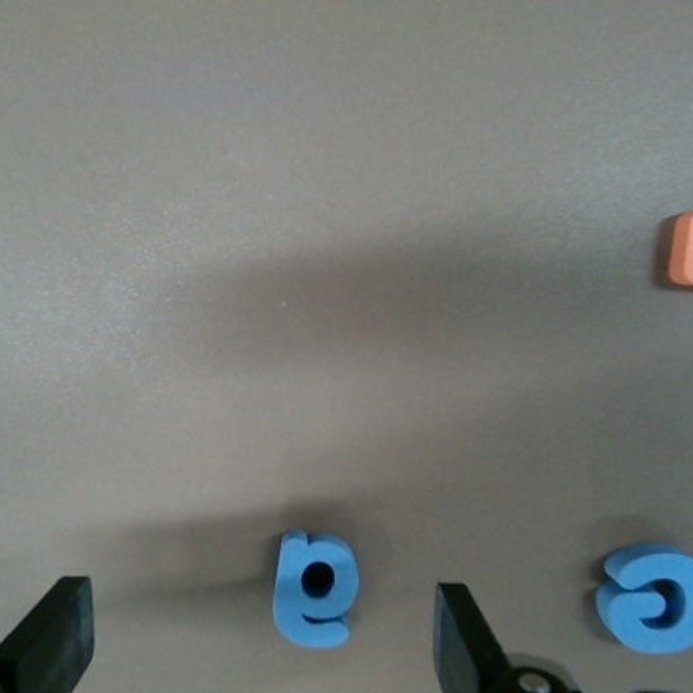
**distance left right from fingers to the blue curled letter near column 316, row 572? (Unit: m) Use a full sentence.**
Relative to the jaws, the side-to-side position of the blue curled letter near column 316, row 572 is 0.015 meters right.

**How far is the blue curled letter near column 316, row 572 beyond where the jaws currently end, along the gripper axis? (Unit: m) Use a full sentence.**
Depth-wise, along the approach, the blue curled letter near column 316, row 572 lies in front of the fingers by 0.020 meters.

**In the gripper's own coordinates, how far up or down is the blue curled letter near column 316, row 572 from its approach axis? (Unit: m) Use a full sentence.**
Relative to where the jaws point in the wrist view, the blue curled letter near column 316, row 572 is 0.003 meters up.

